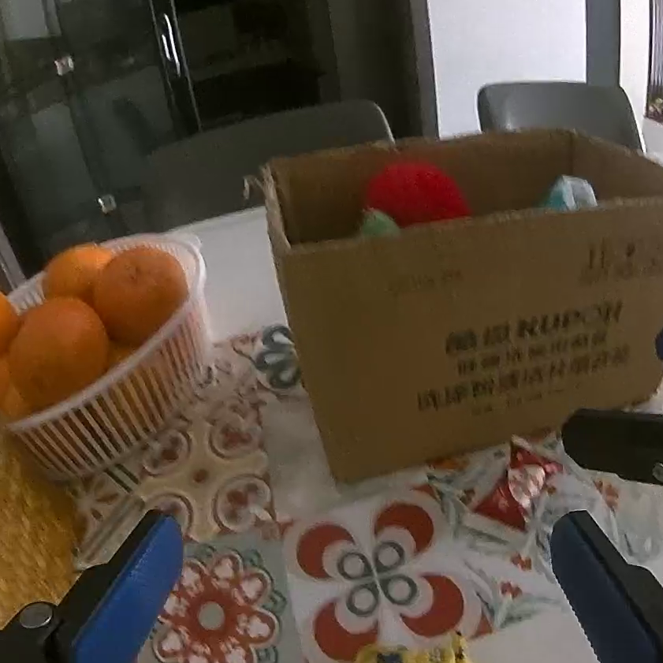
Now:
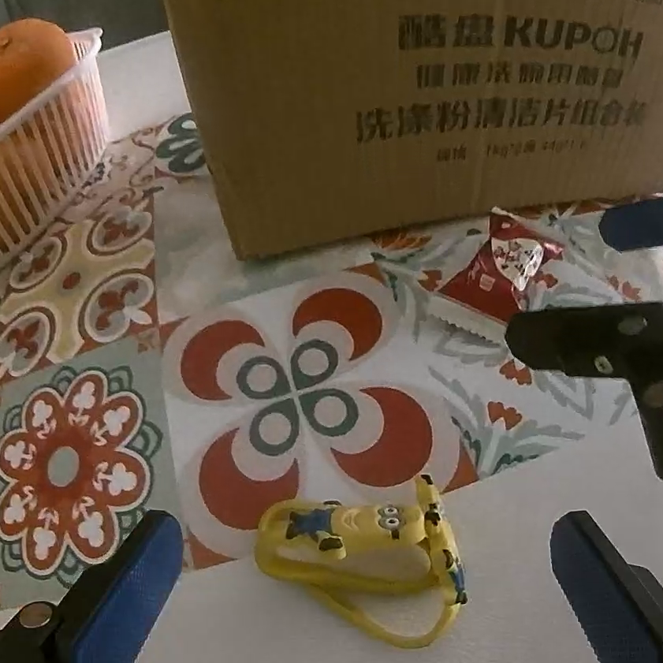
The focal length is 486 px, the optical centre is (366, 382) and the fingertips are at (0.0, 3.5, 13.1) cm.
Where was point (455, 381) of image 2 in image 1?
[480, 569]
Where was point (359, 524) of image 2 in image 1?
[418, 660]
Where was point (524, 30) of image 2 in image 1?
[532, 326]
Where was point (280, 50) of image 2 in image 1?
[368, 362]
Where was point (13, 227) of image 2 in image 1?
[145, 422]
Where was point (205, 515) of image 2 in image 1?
[318, 652]
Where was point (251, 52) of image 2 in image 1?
[349, 364]
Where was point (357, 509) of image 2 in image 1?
[416, 651]
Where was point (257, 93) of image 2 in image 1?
[352, 387]
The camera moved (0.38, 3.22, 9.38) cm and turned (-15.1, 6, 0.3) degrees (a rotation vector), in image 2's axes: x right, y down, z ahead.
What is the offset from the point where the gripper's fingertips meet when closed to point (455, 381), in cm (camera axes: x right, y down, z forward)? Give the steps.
Match in image 1: (480, 569)
Lens distortion: too large to triangulate
Estimated depth ≈ 16.5 cm
Right of the camera = (x - centre x) · depth / focal length = (455 - 366) · 16.5 / 486 = 3.0 cm
Down from the camera = (y - centre y) · depth / focal length = (381 - 382) · 16.5 / 486 = 0.0 cm
Offset = (right, down, depth) - fingertips = (3.0, 0.0, 16.5) - (0.0, 3.5, 13.1) = (3.0, -3.5, 3.4) cm
Would the fingertips close on that exact spot? no
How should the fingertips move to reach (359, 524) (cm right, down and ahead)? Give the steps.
Match in image 1: (418, 660)
Lens distortion: too large to triangulate
Estimated depth ≈ 11.4 cm
Right of the camera = (x - centre x) · depth / focal length = (359 - 366) · 11.4 / 486 = -0.2 cm
Down from the camera = (y - centre y) · depth / focal length = (524 - 382) · 11.4 / 486 = 3.3 cm
Offset = (right, down, depth) - fingertips = (-0.2, 3.3, 11.4) - (0.0, 3.5, 13.1) = (-0.2, -0.2, -1.7) cm
Would the fingertips close on that exact spot? yes
